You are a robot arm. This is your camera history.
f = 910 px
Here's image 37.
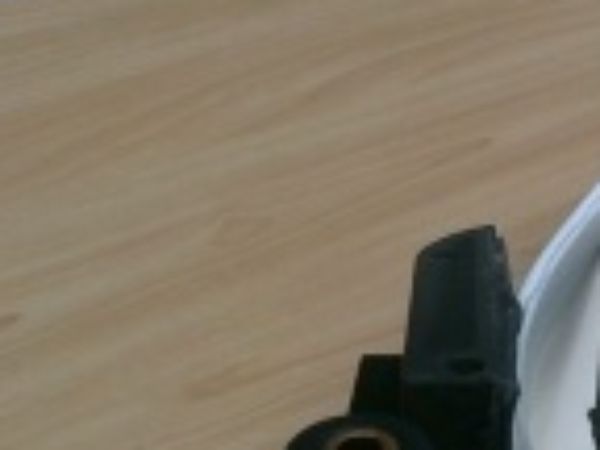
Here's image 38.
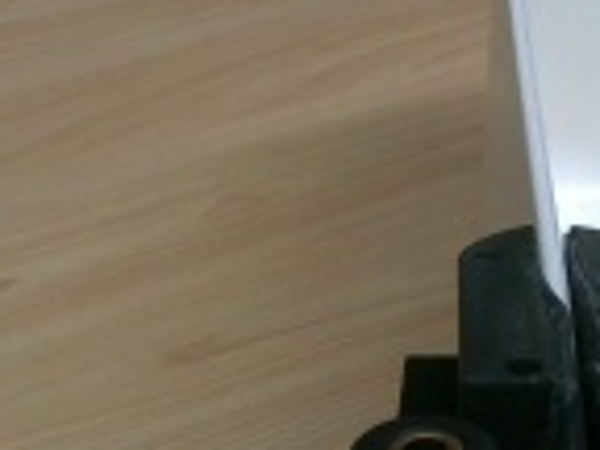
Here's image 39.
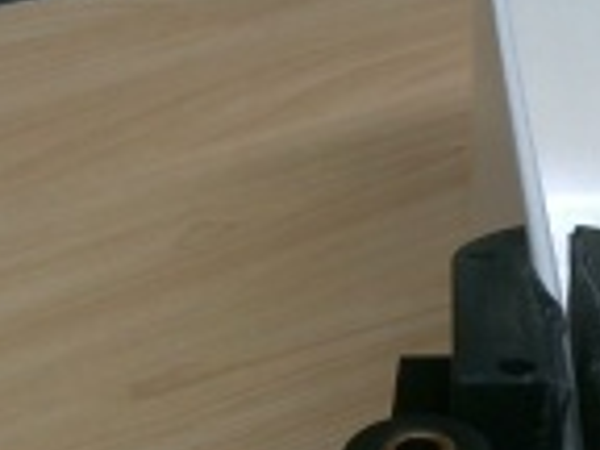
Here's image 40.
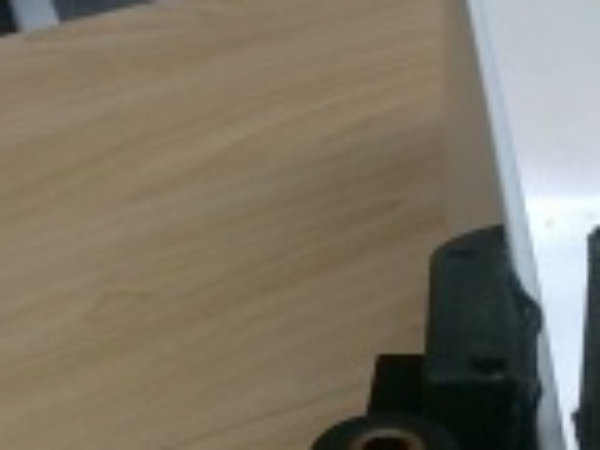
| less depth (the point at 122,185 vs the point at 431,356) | The point at 431,356. |
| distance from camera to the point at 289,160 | 0.355 m. |
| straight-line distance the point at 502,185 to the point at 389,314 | 0.176 m. |
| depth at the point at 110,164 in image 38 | 0.349 m. |
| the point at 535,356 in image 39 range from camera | 0.077 m. |
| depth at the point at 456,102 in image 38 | 0.360 m. |
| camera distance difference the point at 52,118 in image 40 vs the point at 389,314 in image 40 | 0.104 m. |
